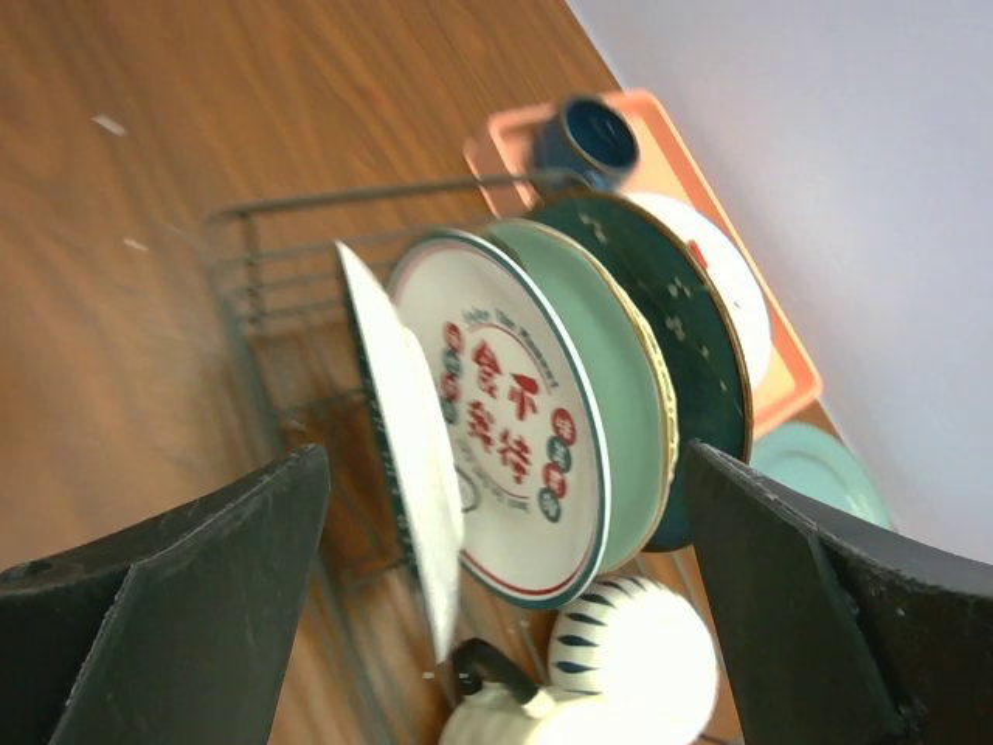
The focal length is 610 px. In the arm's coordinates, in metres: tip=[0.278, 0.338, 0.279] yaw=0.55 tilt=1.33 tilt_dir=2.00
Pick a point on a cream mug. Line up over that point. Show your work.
Cream mug: at (505, 710)
Spot straight below the gripper: (404, 519)
Error right in the image ~ 0.090 m
Error up in the image ~ -0.069 m
Image right, in the arm's axes = (cos(yaw), sin(yaw)) = (cos(0.55), sin(0.55)) = (0.853, 0.523)
Image up, in the arm's axes = (-sin(yaw), cos(yaw)) = (-0.523, 0.853)
Move = error right * image right + error up * image up = 0.090 * (0.853, 0.523) + (-0.069) * (-0.523, 0.853) = (0.113, -0.012) m
New position = tip + move = (0.278, 0.338) + (0.113, -0.012) = (0.391, 0.326) m
Length of the move = sqrt(0.113**2 + (-0.012)**2) = 0.114 m
Lined up already (within 0.02 m)? 0.114 >= 0.02, so no
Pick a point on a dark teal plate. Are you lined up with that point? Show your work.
Dark teal plate: at (649, 263)
Spot straight below the gripper: (404, 519)
Error right in the image ~ 0.115 m
Error up in the image ~ 0.137 m
Image right, in the arm's axes = (cos(yaw), sin(yaw)) = (cos(0.55), sin(0.55)) = (0.853, 0.523)
Image up, in the arm's axes = (-sin(yaw), cos(yaw)) = (-0.523, 0.853)
Move = error right * image right + error up * image up = 0.115 * (0.853, 0.523) + 0.137 * (-0.523, 0.853) = (0.026, 0.177) m
New position = tip + move = (0.278, 0.338) + (0.026, 0.177) = (0.304, 0.515) m
Length of the move = sqrt(0.026**2 + 0.177**2) = 0.179 m
Lined up (within 0.02 m)? 0.179 >= 0.02, so no
